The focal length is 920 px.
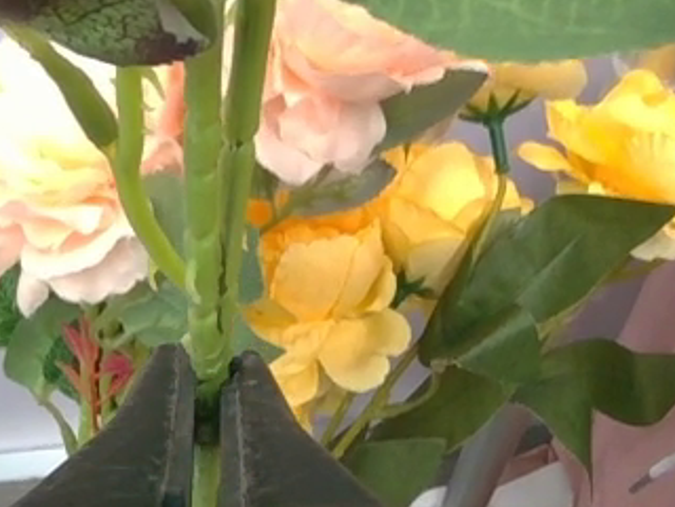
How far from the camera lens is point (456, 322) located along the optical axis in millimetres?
244

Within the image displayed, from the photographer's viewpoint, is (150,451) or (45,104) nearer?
(150,451)

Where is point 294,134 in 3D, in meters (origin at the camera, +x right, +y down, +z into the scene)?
(-0.009, -0.023, 0.180)

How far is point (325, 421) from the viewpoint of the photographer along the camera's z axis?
26.1 centimetres

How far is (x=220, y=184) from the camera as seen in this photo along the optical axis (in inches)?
4.43

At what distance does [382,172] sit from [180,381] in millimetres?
116

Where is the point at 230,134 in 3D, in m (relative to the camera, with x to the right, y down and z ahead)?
(-0.013, -0.014, 0.109)

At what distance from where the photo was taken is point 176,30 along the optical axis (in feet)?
0.293

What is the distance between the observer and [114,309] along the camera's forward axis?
0.674 feet

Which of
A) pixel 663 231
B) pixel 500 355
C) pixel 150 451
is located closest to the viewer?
pixel 150 451

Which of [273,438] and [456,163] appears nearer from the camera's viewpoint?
[273,438]

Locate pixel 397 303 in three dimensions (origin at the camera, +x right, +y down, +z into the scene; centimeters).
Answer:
(1.5, 1.3, 24.9)

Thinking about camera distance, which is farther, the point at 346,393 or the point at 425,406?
the point at 425,406

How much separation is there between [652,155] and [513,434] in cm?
23.1

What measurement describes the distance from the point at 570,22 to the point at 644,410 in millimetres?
230

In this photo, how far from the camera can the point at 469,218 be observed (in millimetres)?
241

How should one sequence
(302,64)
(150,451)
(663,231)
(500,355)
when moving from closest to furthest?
1. (150,451)
2. (302,64)
3. (500,355)
4. (663,231)

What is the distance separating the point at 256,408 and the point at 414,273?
0.140 m

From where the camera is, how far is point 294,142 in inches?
7.16

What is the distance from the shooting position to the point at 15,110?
183 mm

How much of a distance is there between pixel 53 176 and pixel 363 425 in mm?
128

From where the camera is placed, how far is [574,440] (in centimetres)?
27.2

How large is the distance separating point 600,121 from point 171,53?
18.7 cm
